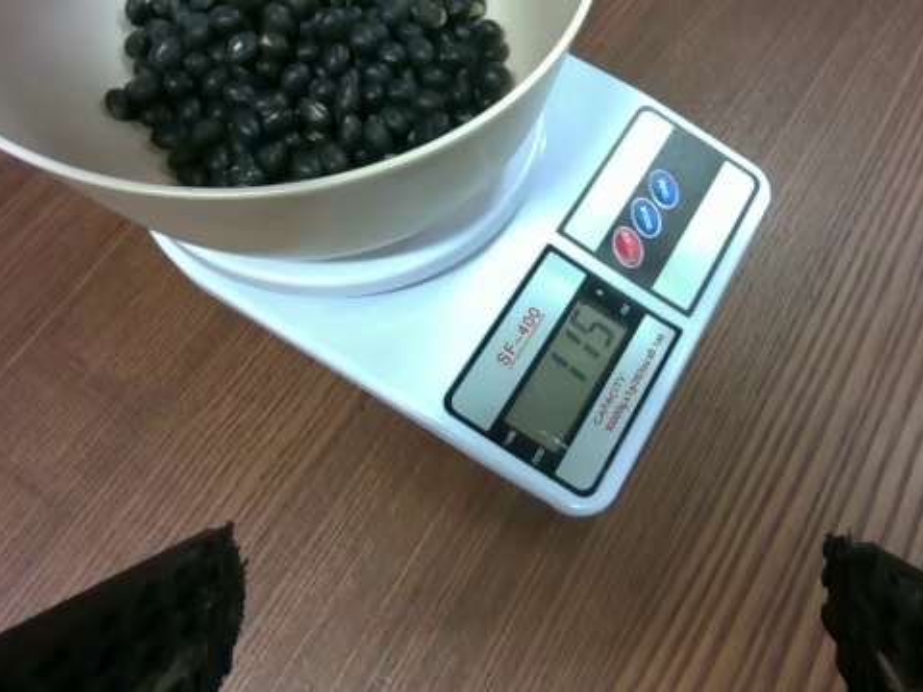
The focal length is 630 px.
[request] Would the test x < width / 2 evaluate to true for the bowl at 31,60?
[reply] yes
[request] Scanning the photo from its right edge to its left, does the centre come after or before the bowl at 31,60?
[reply] before
